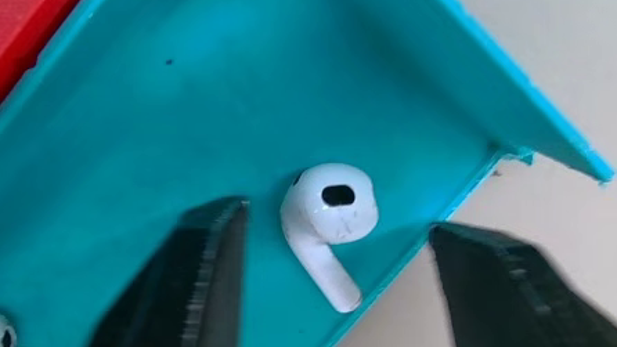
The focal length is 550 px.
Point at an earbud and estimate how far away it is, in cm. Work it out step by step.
Pixel: (327, 210)
Endpoints: (314, 282), (339, 163)
Apparent span = √((339 - 314)² + (282 - 163)²) = 122 px
Actual span ≈ 2.5 cm
Distance = focal length × actual span / apparent span = 550 × 2.5 / 122 = 11.3 cm
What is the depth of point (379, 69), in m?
0.12
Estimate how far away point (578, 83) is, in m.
0.12
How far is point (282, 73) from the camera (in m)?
0.11
